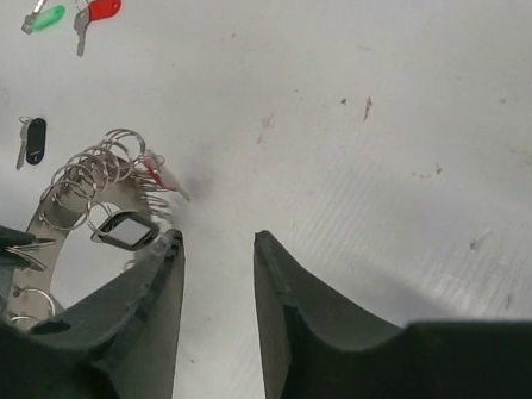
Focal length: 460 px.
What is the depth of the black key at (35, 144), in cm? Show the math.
True size ≈ 4.8 cm
Endpoints: (34, 165), (37, 118)
Apparent size = √((37 − 34)² + (165 − 118)²) = 47 px
Distance = focal length × true size / apparent size = 460 × 4.8 / 47 = 47.0 cm
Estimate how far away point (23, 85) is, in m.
0.49
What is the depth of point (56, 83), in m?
0.46
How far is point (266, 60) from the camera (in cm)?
32.8
